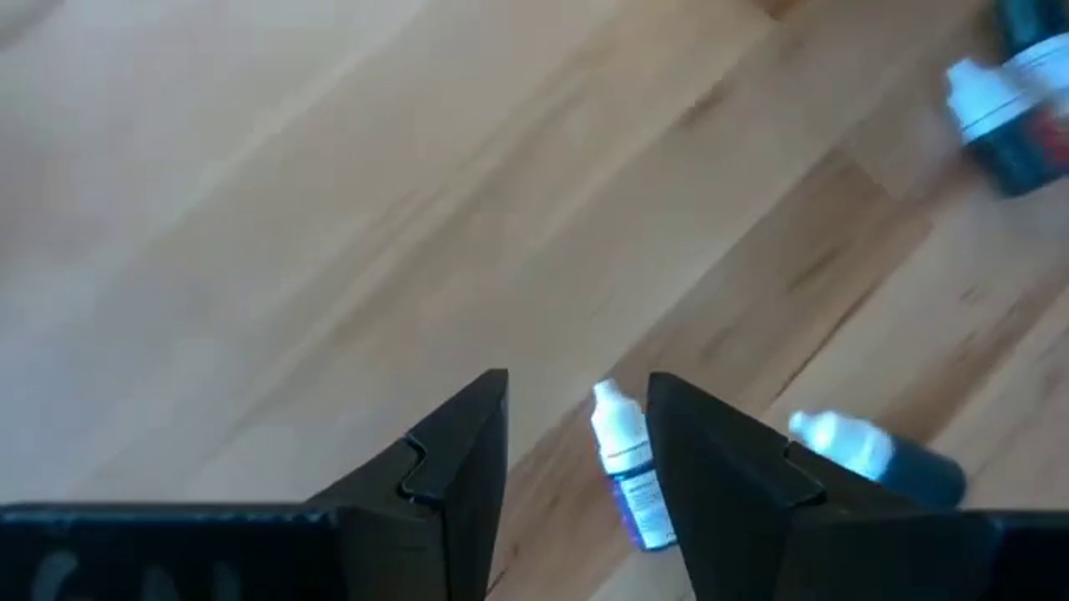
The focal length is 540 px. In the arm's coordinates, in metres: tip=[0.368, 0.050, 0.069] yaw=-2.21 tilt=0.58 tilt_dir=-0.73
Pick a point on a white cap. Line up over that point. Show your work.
White cap: at (618, 419)
Spot straight below the gripper: (558, 411)
Error right in the image ≈ 0.016 m
Error up in the image ≈ -0.003 m
Image right, in the arm's axes = (cos(yaw), sin(yaw)) = (cos(-2.21), sin(-2.21)) = (-0.597, -0.803)
Image up, in the arm's axes = (-sin(yaw), cos(yaw)) = (0.803, -0.597)
Move = error right × image right + error up × image up = 0.016 × (-0.597, -0.803) + (-0.003) × (0.803, -0.597) = (-0.012, -0.011) m
Target = tip + move = (0.368, 0.050) + (-0.012, -0.011) = (0.356, 0.039) m
Length of the move = √((-0.012)² + (-0.011)²) = 0.016 m
Already lined up (within 0.02 m)? 0.016 < 0.02, so yes
